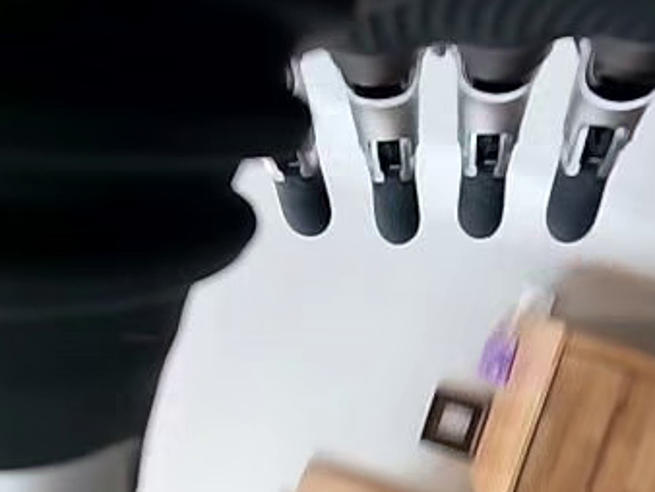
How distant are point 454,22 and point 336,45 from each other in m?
0.017

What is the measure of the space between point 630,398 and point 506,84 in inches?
41.65

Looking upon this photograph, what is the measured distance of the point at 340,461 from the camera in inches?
55.68

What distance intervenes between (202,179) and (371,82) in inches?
2.86

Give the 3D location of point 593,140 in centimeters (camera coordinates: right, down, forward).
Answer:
(6.0, -2.4, 13.7)

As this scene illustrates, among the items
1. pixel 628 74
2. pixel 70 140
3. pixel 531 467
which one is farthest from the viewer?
pixel 531 467

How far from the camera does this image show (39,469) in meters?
0.087

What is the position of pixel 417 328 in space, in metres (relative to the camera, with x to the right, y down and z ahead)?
(0.212, 0.194, 1.416)

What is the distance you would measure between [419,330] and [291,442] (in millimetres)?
408

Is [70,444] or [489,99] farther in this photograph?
[489,99]

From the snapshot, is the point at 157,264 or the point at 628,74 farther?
the point at 628,74

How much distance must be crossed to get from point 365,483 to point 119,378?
1420mm

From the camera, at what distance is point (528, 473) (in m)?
1.028

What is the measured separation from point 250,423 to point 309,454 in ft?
0.516

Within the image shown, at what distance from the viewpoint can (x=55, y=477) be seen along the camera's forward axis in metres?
0.089

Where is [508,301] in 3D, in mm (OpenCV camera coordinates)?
(426, 128, 1397)

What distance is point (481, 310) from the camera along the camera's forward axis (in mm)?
1402

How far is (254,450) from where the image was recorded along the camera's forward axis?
143.8 centimetres

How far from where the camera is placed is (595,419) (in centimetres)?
102.4

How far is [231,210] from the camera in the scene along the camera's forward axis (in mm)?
84

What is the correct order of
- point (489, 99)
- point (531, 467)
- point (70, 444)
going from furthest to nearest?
1. point (531, 467)
2. point (489, 99)
3. point (70, 444)

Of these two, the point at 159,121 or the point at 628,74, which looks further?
the point at 628,74

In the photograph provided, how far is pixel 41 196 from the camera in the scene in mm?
70
